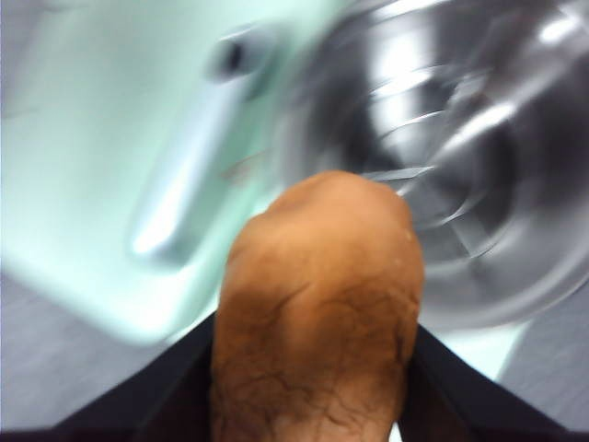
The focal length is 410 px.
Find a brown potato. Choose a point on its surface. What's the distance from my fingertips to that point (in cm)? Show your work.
Where the fingertips would meet: pixel (305, 319), depth ≈ 12.3 cm
Brown potato: pixel (316, 327), depth ≈ 8.4 cm
Forward = object depth - fingertip depth = 8.4 - 12.3 = -3.9 cm
Right of the fingertips ≈ 0.2 cm
Down from the fingertips ≈ -0.8 cm
Distance = sqrt(forward^2 + right^2 + down^2) = sqrt((-3.9)^2 + 0.2^2 + (-0.8)^2) = 4.0 cm
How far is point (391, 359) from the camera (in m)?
0.088
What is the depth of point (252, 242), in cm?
9.1
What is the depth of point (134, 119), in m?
0.253
